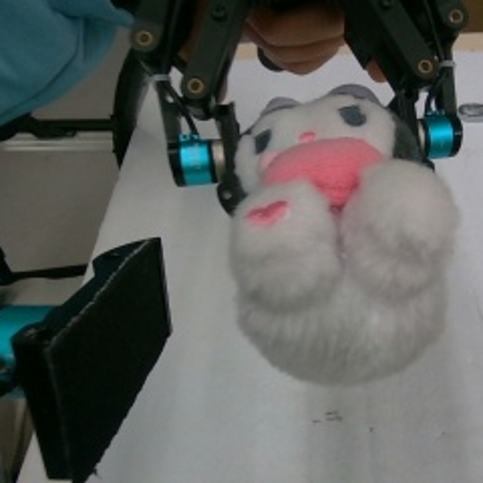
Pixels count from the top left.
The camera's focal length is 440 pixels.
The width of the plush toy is 1.7 in.
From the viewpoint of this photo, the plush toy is 3.5 in away.
